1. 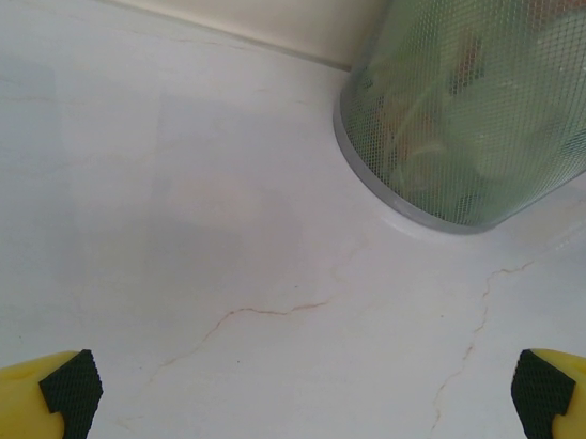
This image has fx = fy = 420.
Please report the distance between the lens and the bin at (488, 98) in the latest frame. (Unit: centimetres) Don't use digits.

twenty-seven centimetres

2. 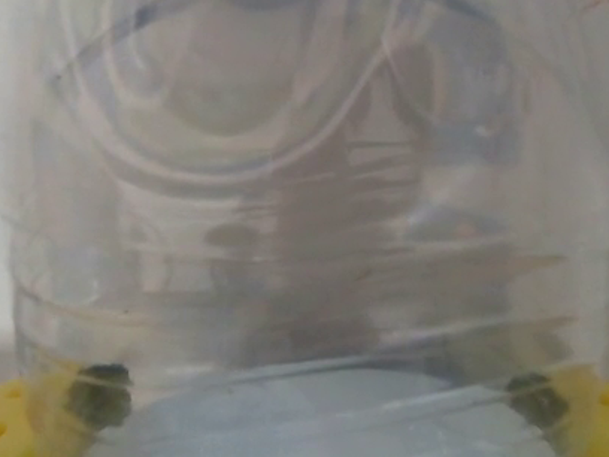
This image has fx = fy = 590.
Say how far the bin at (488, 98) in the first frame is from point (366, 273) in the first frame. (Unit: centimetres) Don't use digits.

fifteen centimetres

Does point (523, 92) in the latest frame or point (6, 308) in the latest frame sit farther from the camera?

point (6, 308) in the latest frame

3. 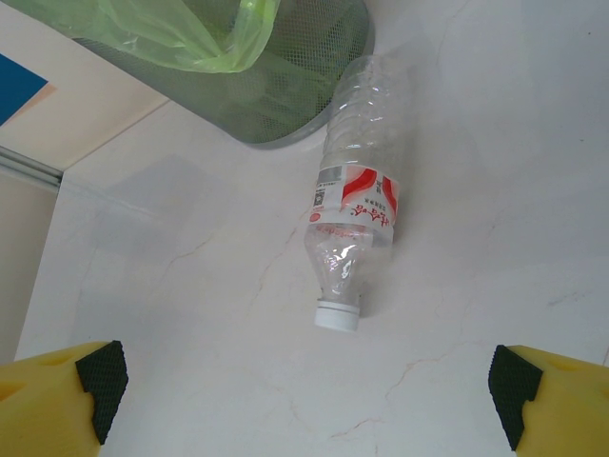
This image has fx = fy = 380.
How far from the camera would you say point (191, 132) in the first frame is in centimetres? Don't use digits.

thirty-five centimetres

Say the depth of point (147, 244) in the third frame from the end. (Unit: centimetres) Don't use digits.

twenty-eight centimetres

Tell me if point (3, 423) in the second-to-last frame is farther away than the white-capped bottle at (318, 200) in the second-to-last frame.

no

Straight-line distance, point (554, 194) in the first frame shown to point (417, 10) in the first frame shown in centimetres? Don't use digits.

thirty centimetres

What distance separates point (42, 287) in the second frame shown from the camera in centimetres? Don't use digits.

eleven centimetres

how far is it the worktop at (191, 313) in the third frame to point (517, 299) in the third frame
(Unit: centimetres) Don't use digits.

thirty-two centimetres

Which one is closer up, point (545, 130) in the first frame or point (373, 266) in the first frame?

point (545, 130) in the first frame

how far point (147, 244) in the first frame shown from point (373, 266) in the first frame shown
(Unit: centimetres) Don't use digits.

seventeen centimetres

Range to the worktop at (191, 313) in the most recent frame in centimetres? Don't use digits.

forty-two centimetres

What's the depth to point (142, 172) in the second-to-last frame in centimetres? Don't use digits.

ten centimetres

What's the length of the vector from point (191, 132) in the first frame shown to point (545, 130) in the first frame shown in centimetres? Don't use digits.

twenty-six centimetres

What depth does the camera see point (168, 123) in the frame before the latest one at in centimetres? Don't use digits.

ten centimetres

